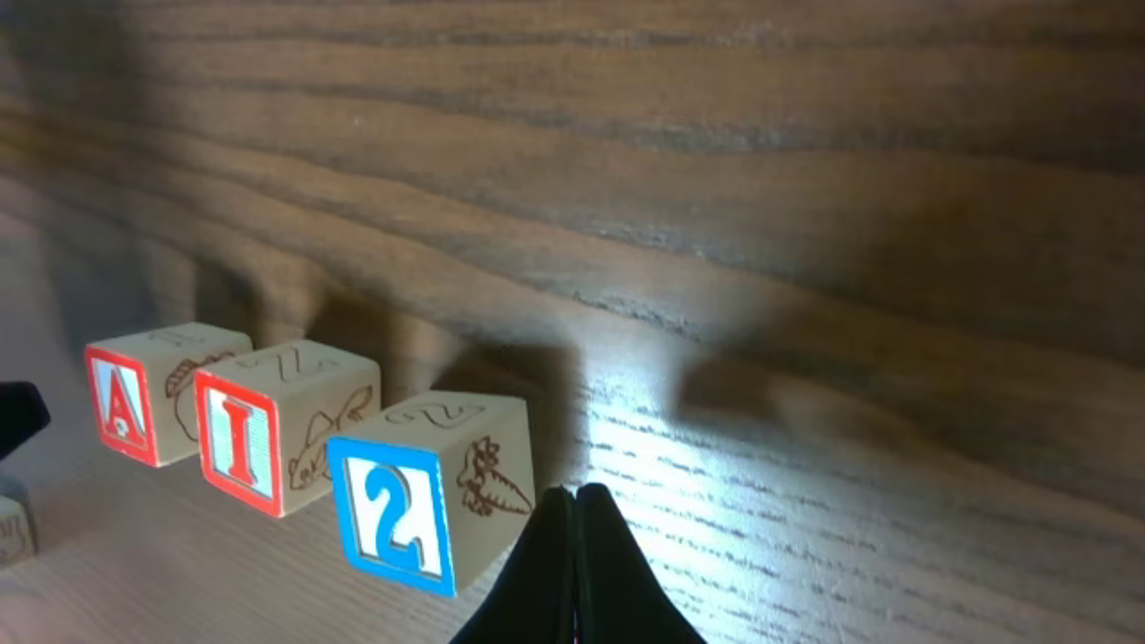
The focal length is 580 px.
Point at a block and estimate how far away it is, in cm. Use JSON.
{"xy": [432, 466], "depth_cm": 10.2}
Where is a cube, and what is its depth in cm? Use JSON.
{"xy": [288, 394], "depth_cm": 12.4}
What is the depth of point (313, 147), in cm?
14.2
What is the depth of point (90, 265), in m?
0.206
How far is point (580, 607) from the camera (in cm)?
6.3
